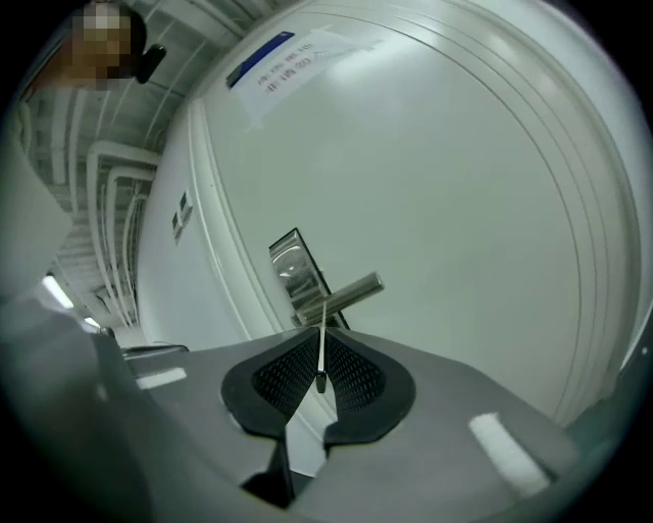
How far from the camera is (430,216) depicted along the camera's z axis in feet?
0.53

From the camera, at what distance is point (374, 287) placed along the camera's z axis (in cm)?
19.3

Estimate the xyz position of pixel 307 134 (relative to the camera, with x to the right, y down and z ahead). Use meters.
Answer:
(-0.030, -0.200, 0.210)

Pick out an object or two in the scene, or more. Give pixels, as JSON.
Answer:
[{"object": "handle", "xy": [347, 295]}, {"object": "key", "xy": [322, 343]}]

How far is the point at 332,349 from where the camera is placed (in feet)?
0.31

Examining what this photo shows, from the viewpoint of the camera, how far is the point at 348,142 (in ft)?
0.62

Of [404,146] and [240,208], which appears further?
[240,208]

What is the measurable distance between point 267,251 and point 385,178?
216mm

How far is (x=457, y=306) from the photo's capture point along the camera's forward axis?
0.15 meters

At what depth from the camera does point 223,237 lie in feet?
0.99

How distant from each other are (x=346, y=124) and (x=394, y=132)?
0.07 meters

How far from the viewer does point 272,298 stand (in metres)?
0.27

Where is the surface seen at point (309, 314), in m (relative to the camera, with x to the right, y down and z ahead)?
(-0.025, 0.084, 0.220)

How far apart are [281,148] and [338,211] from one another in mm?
162

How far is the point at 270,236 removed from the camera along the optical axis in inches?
10.02

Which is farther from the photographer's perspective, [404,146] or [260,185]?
[260,185]

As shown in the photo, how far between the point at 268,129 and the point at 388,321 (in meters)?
0.39

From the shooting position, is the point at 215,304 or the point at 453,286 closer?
the point at 453,286
